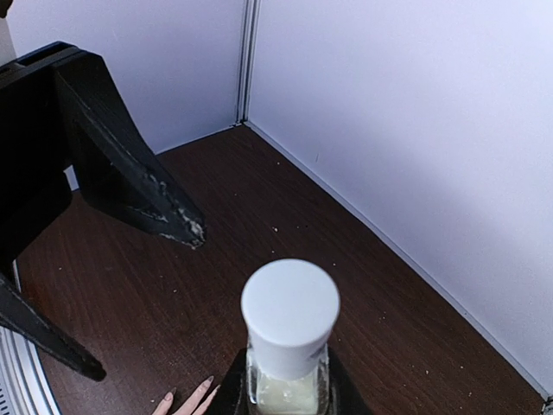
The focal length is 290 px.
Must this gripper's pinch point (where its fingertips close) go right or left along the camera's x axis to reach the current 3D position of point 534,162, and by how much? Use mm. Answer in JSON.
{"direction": "right", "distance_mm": 402}

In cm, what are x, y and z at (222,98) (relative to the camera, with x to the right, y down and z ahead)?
(-16.8, -31.2, 80.3)

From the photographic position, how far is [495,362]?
43.9cm

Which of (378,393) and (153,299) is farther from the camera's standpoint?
(153,299)

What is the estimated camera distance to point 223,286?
497mm

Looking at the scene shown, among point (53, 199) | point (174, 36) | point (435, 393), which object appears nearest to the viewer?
point (53, 199)

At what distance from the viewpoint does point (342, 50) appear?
542 millimetres

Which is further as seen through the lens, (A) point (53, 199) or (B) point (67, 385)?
(B) point (67, 385)

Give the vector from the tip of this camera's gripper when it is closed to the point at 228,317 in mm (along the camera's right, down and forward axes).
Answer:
(-88, 132, 368)

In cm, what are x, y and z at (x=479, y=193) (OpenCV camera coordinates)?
(35.6, -2.2, 44.3)

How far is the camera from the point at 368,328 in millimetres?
480

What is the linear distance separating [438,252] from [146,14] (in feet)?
2.66

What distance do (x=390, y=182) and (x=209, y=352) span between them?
0.48m

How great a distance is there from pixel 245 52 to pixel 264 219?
471 millimetres

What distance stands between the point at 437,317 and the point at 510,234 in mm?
219

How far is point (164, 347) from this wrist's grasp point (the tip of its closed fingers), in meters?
0.40

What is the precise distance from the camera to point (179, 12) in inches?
21.47

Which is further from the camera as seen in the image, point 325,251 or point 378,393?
point 325,251

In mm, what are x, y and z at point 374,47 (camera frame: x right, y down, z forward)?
(180, -302, 485)

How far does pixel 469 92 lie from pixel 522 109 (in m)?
0.10

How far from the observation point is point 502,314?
46.5 centimetres

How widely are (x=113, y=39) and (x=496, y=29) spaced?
0.71 m

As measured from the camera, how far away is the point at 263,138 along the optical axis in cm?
81.5

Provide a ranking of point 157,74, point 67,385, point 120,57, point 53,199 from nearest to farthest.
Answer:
point 53,199, point 67,385, point 120,57, point 157,74

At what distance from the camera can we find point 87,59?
3.12 inches

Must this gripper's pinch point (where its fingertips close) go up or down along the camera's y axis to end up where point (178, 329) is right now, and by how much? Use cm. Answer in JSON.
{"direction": "down", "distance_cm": 14.8}

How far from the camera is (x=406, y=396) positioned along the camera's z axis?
39.5 cm
